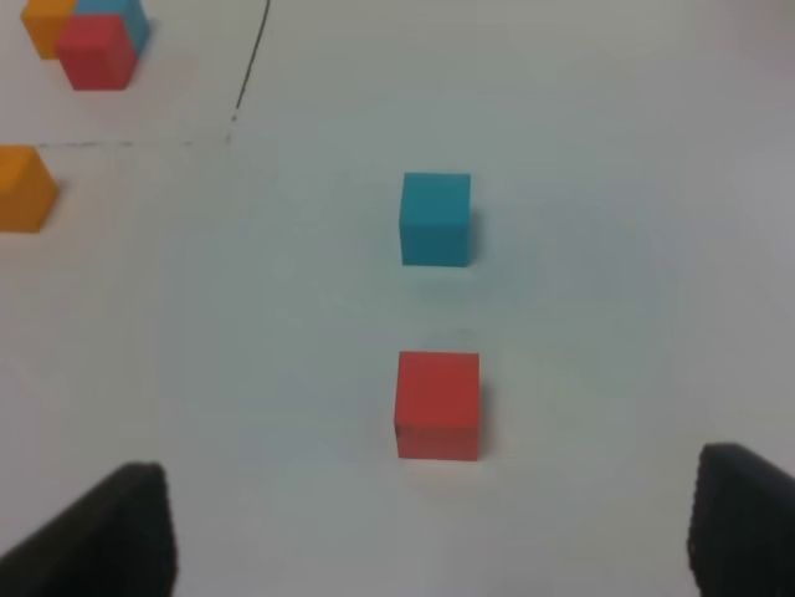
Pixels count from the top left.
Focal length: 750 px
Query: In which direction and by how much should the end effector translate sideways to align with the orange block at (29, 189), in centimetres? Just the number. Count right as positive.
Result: -23.6
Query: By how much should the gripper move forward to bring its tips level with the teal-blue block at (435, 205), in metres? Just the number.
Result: 0.325
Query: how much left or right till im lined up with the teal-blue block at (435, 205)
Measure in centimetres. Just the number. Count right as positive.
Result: 2.0
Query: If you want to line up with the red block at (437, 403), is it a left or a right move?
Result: right
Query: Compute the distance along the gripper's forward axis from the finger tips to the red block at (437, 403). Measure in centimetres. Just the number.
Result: 21.3
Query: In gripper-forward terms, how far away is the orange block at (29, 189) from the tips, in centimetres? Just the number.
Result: 37.4
